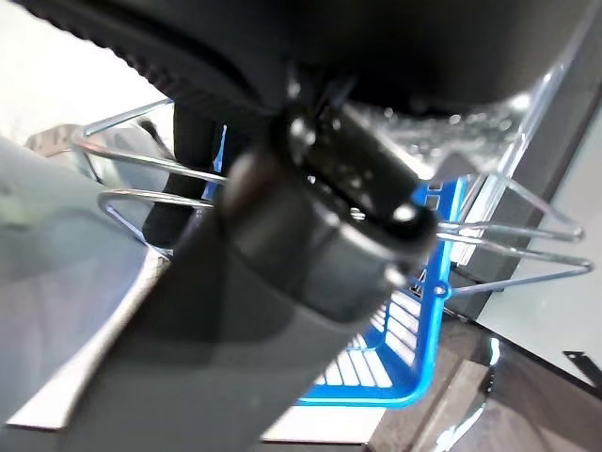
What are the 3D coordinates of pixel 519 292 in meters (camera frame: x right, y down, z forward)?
(0.606, 0.146, 0.783)

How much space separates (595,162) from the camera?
0.75 meters

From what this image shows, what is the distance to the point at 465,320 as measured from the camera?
2.753ft

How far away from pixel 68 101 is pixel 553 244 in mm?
1127

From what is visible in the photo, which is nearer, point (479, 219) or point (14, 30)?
point (14, 30)

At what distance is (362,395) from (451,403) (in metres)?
0.82

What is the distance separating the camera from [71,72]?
0.42 meters

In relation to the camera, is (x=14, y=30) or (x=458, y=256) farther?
(x=458, y=256)

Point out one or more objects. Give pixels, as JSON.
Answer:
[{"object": "wire handle", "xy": [145, 195]}]

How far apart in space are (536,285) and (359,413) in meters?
0.67

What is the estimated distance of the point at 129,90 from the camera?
1.518 feet

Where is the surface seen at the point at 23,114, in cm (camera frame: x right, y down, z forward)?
(-42.1, -19.0, 41.3)

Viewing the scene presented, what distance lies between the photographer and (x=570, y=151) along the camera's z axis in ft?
2.41

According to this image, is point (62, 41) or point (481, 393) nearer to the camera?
point (62, 41)

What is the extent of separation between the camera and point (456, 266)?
68.2cm

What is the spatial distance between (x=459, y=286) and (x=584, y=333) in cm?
28.6

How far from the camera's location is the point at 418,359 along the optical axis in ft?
0.94

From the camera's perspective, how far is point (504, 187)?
0.66 metres
